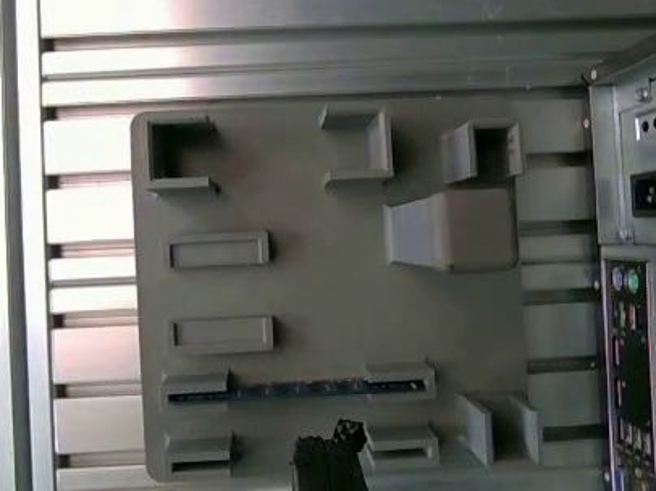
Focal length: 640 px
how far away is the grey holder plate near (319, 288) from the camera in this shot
36.2 cm or so.
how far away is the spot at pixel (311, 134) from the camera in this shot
36.0 cm or so.
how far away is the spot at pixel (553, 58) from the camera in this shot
38.0 cm or so.
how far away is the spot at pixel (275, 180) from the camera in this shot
35.9 cm or so.
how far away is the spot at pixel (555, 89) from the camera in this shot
38.3 cm or so.
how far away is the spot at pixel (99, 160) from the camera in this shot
35.8 cm or so.
